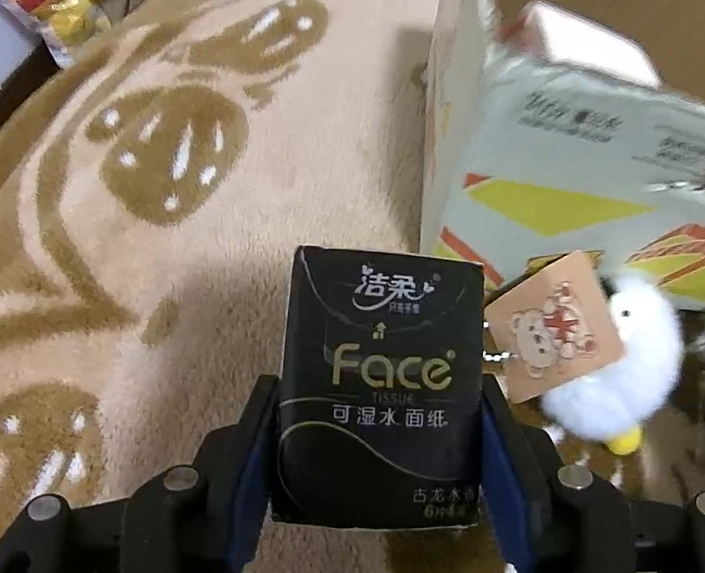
Operator: Give the depth of the white fluffy duck toy at <622, 370> relative to the camera.
Robot: Approx. 138 mm.
Operator: Where along the depth axis is the spot at <128, 242>, counting from the camera?
Robot: Approx. 212 mm.
Operator: How far into the scene is the cardboard box at <655, 192>, counting from the camera?
Robot: Approx. 118 mm.
Operator: Quick one: the spot at <588, 430> nearer the lens than the spot at <270, 234>? Yes or no?
Robot: Yes.
Operator: Of the spot at <615, 243> and the spot at <240, 301>, which is a longer way from the camera?
Robot: The spot at <240, 301>.
Operator: For this image, determine the depth of the spot at <498, 288>.
Robot: Approx. 181 mm.
Operator: What's the distance to the spot at <634, 155> from the camera position?
Robot: Approx. 106 mm.
